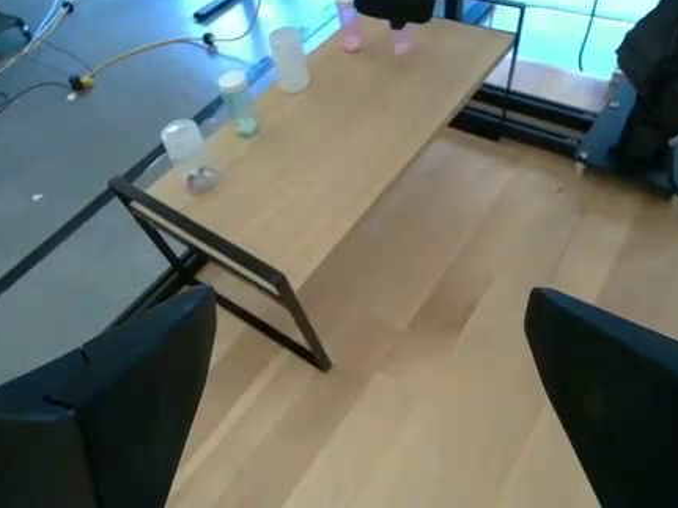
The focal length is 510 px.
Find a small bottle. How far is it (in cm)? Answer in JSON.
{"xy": [233, 85], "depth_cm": 46.7}
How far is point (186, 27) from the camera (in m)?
2.837
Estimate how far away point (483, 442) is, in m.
0.432
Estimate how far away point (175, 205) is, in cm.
46.1
